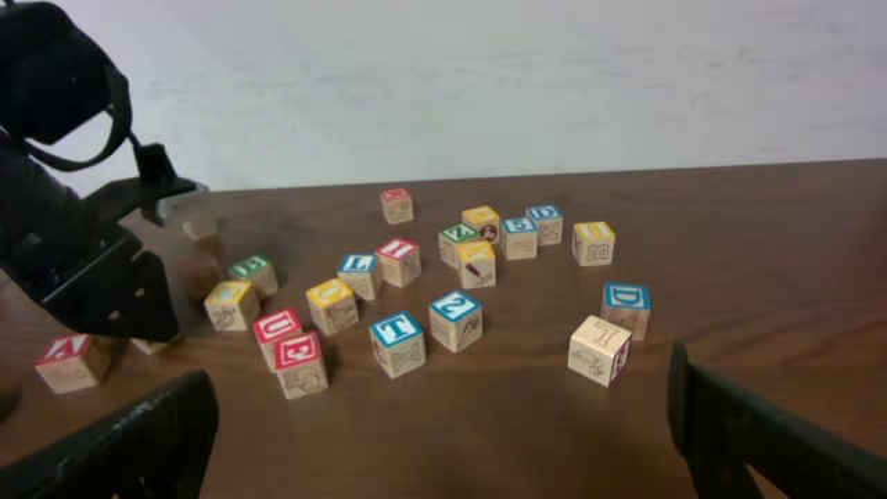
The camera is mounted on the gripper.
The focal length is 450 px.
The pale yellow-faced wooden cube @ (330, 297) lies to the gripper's left.
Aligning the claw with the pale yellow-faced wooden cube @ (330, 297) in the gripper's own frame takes 8.8 cm left and 11.4 cm down.
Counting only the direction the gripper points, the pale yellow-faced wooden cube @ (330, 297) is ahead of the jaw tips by 23.8 cm.
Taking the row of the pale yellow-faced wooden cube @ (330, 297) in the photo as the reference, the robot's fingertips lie below it.
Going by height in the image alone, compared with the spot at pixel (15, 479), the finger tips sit higher.
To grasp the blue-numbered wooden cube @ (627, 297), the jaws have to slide right.
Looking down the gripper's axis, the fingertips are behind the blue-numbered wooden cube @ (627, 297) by 21.6 cm.
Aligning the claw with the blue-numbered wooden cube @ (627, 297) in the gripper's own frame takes 13.8 cm right and 10.0 cm down.
